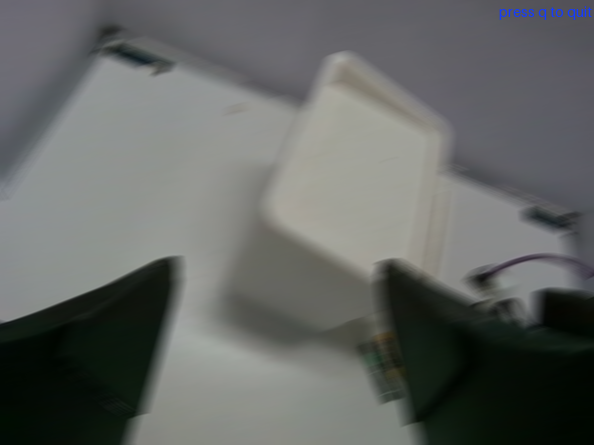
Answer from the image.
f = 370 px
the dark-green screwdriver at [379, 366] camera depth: 23.4 in.
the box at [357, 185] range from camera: 17.0 in.
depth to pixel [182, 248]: 23.0 in.
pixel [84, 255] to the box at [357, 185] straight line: 16.1 in.
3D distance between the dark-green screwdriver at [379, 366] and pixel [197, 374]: 11.4 in.
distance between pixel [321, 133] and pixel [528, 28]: 15.6 in.
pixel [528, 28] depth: 21.9 in.
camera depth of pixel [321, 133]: 17.6 in.
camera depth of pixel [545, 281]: 31.2 in.
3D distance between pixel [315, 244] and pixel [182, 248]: 11.9 in.
